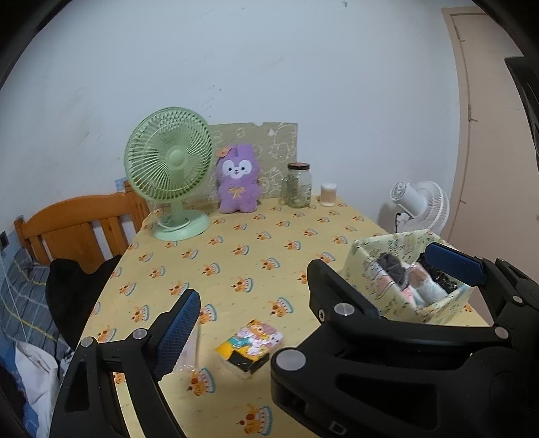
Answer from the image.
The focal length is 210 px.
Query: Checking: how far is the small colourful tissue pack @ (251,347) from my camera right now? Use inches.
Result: 8.7 inches
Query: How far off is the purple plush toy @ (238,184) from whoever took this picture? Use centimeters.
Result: 60.5 centimeters
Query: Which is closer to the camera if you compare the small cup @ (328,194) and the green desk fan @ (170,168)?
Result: the green desk fan
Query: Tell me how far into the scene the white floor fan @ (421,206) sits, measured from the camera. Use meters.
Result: 0.689 meters
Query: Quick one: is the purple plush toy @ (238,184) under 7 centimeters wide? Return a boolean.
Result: false
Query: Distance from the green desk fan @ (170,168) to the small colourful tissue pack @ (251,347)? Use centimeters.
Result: 36.3 centimeters
